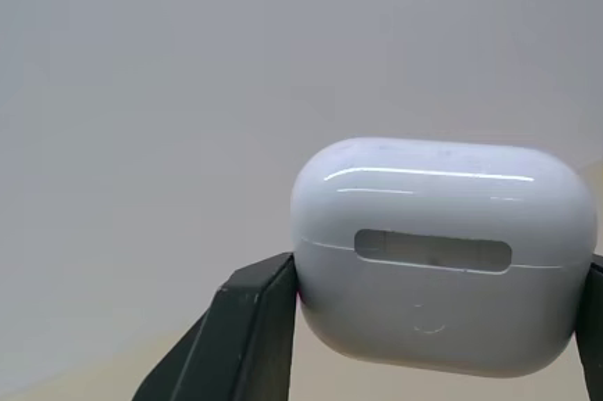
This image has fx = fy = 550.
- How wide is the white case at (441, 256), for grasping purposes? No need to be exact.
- Approximately 5 centimeters.
